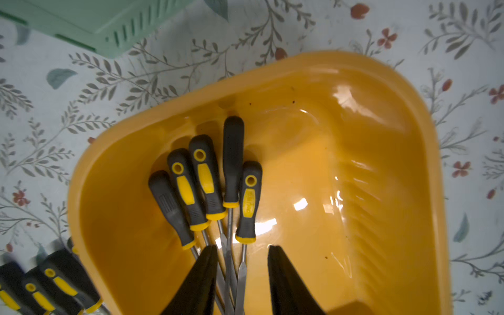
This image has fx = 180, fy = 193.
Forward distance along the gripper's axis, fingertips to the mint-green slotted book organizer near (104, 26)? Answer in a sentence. For the fingertips to be even with the mint-green slotted book organizer near (104, 26), the arm must advance 55 millimetres.
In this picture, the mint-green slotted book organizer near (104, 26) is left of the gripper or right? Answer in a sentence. The mint-green slotted book organizer near (104, 26) is positioned to the gripper's left.
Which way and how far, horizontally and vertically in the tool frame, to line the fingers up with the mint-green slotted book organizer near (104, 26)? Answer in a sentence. The alignment correction needed for the mint-green slotted book organizer near (104, 26) in the gripper frame is 80 millimetres left and 103 millimetres up.
